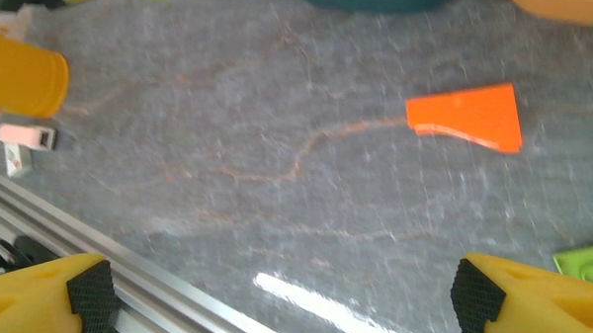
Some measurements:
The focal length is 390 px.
Which way, left or right, should the robot turn its wrist to bring the green lego located at (578,261) to the middle of the picture?
Options: left | right

right

If this photo were rotated 180 degrees, which would then sit nearer the top edge, the green lego located at (578,261) or the orange lego located at (465,118)?
Options: the green lego | the orange lego

the green lego

Measuring horizontal pixel position from the image's left edge, is the green lego located at (578,261) farther from that edge than the orange lego located at (465,118)?
Options: no | yes

yes

